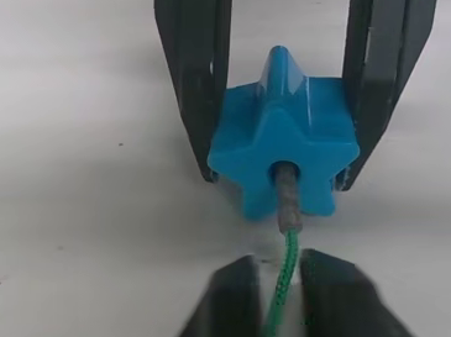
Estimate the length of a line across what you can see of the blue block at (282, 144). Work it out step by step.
True size ≈ 3.7 cm
Edge pixels: (251, 218), (311, 78)
Size in pixels = √((311 - 251)² + (218 - 78)²) = 152 px
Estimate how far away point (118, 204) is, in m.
0.13
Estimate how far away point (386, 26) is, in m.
0.10
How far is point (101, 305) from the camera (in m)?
0.11
